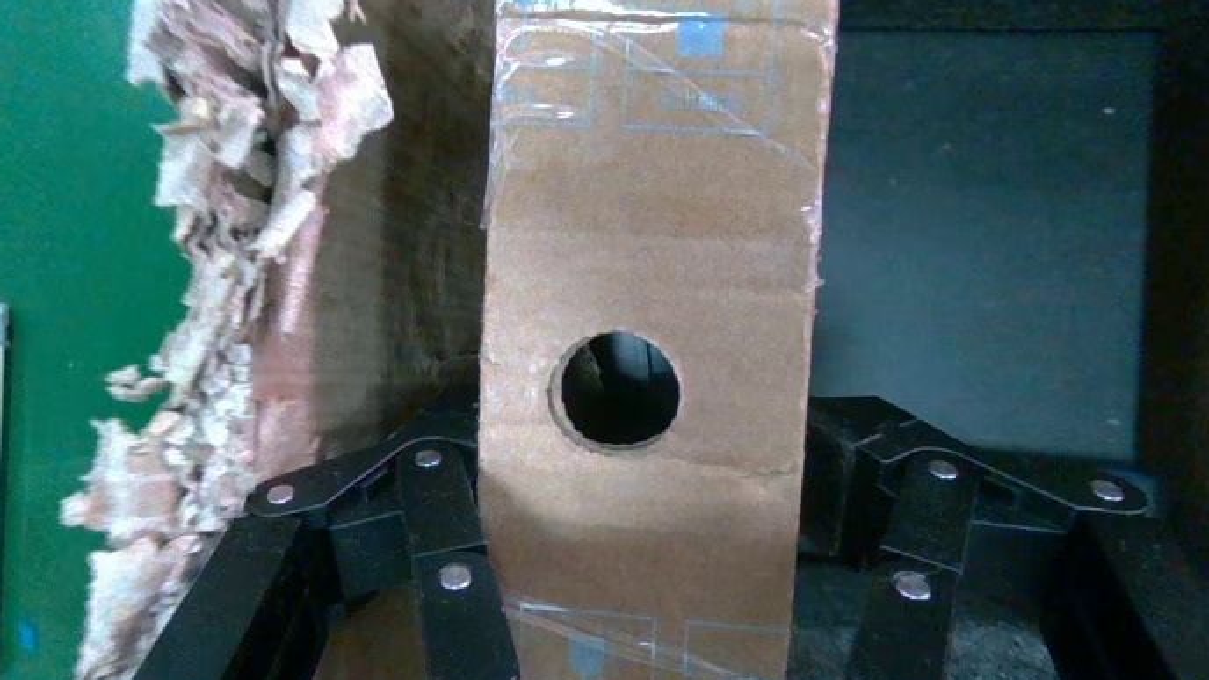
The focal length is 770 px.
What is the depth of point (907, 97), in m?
0.301
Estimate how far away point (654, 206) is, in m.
0.117
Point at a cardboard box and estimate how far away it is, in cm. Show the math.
Location: (647, 264)
Endpoints: (486, 298), (814, 314)
Apparent size = √((814 - 486)² + (314 - 298)²) = 328 px
True size ≈ 5.0 cm
Distance = focal length · true size / apparent size = 770 · 5.0 / 328 = 11.7 cm
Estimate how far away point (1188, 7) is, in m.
0.268
